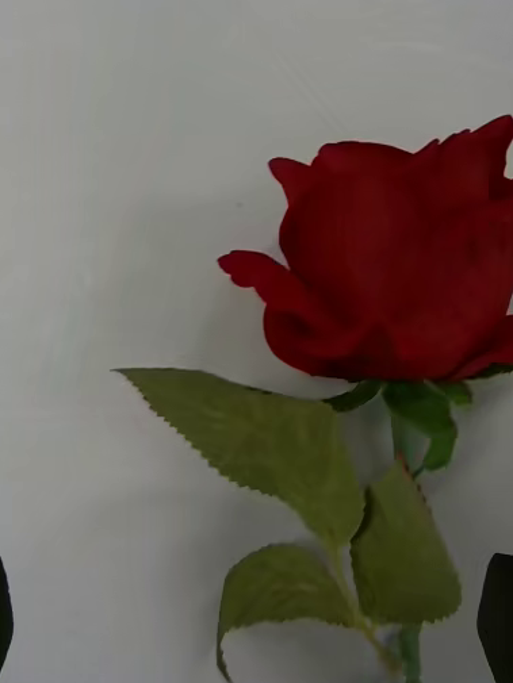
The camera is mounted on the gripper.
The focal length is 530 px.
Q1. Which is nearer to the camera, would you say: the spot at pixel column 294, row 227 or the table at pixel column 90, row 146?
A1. That would be the spot at pixel column 294, row 227.

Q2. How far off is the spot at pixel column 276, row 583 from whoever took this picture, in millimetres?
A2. It's about 161 millimetres away.

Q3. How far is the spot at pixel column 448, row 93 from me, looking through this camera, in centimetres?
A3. Around 18.1 centimetres.

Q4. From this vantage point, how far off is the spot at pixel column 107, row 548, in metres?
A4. Around 0.169 metres.

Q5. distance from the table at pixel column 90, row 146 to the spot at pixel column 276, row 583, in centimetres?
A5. Close to 15.3 centimetres.

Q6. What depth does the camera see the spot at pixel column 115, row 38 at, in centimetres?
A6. The camera is 17.9 centimetres from the spot at pixel column 115, row 38.

